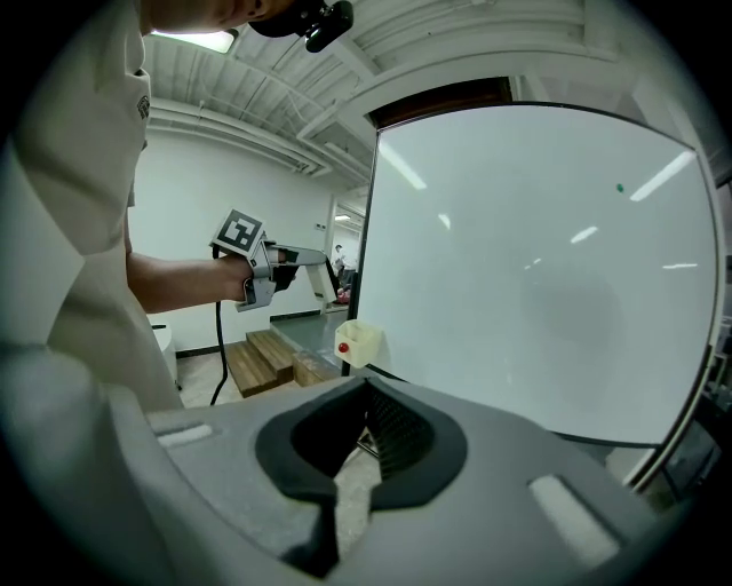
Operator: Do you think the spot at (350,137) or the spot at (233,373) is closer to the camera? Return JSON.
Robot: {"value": "spot at (233,373)"}
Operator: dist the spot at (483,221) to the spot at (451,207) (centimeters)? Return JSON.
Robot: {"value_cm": 9.1}
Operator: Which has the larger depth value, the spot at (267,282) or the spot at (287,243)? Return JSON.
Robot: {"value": "spot at (287,243)"}
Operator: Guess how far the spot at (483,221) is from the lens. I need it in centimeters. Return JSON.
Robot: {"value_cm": 35.4}
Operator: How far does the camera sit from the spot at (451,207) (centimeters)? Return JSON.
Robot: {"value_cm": 40.1}
